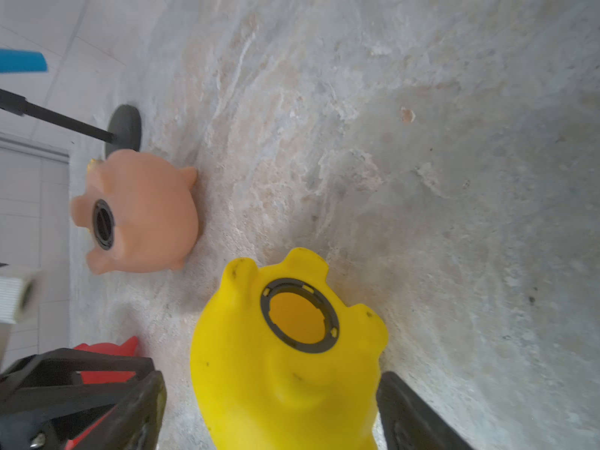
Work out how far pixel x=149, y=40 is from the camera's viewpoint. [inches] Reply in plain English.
Along the camera's viewing axis, pixel x=149, y=40 is 15.6 inches out.
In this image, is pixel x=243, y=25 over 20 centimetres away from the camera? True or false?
true
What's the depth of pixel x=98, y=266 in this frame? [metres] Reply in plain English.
From where the picture was taken, pixel x=98, y=266 is about 0.219 metres away.
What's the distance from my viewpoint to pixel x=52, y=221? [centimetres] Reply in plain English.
Pixel x=52, y=221 is at a depth of 63.2 centimetres.
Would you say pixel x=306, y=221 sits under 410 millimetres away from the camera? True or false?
true
